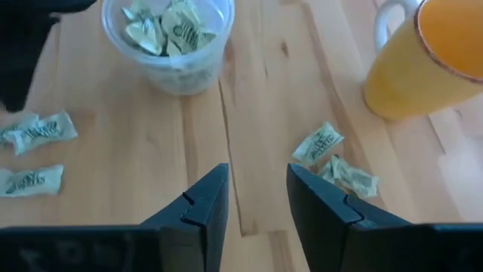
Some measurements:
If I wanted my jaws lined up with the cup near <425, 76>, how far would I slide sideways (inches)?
right 5.3 inches
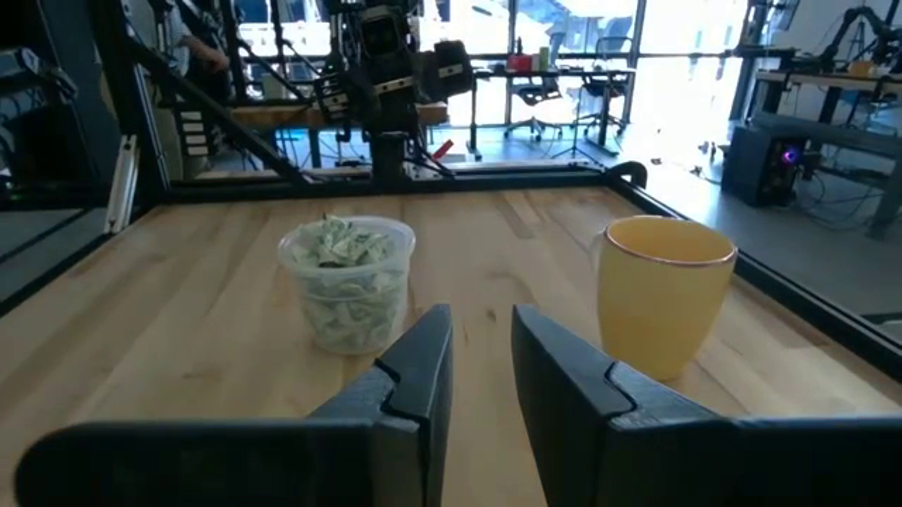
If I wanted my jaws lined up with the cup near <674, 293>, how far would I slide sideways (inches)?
right 5.3 inches
